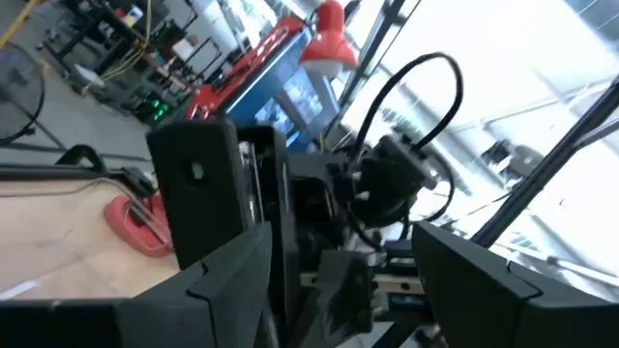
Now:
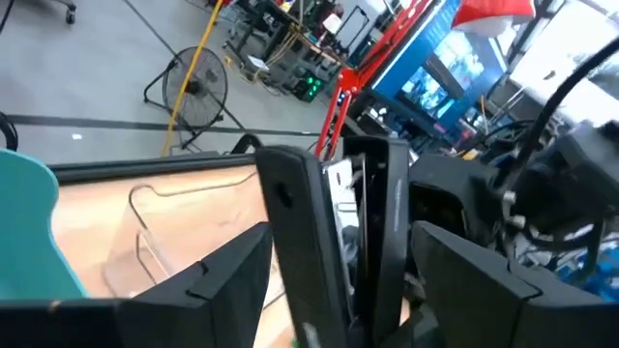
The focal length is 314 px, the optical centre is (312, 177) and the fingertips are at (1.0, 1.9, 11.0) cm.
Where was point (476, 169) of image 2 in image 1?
[330, 158]
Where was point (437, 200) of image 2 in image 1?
[303, 191]
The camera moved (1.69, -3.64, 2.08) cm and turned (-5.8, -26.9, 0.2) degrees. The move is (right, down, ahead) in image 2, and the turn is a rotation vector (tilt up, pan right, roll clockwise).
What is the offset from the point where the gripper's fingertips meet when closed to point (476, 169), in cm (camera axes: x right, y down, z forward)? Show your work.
In image 1: (330, 158)
Lens distortion: small
Without the rotation = (330, 158) rotated by (5.8, 26.9, -0.2) degrees = (496, 119)
Parallax in y = 119 - 169 = -50 px
Pixels from centre = 119 - 177 = -58 px
Depth = (focal length · move down - pixels from centre · move ahead) / parallax = (314 · (-3.64) - (-58) · 2.08) / (-50) = (-1142.96 - (-120.64)) / (-50) = -1022.32 / (-50) = 20.4 cm
Right of the camera = (x - centre x) · depth / focal length = (476 - 312) · 20.4 / 314 = 10.7 cm
Down from the camera = (y - centre y) · depth / focal length = (169 - 177) · 20.4 / 314 = -0.5 cm
From the fingertips = (right, down, depth) - fingertips = (10.7, -0.5, 20.4) - (1.0, 1.9, 11.0) = (9.7, -2.4, 9.4) cm
Between the fingers? no
